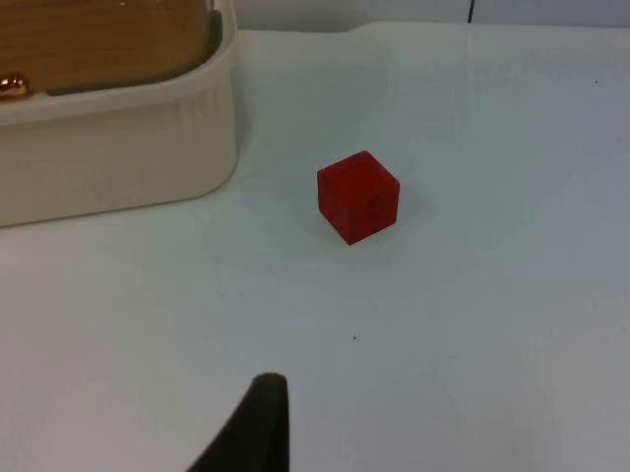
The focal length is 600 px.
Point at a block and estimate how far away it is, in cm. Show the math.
Pixel: (358, 195)
Edges: (341, 160), (377, 232)
Size in the image = √((377 - 341)² + (232 - 160)²) = 80 px
Real size ≈ 6.7 cm
Depth = focal length × real size / size in the image = 600 × 6.7 / 80 = 50.2 cm
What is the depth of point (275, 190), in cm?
54.7
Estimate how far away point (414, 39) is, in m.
0.709
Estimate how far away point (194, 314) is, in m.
0.457
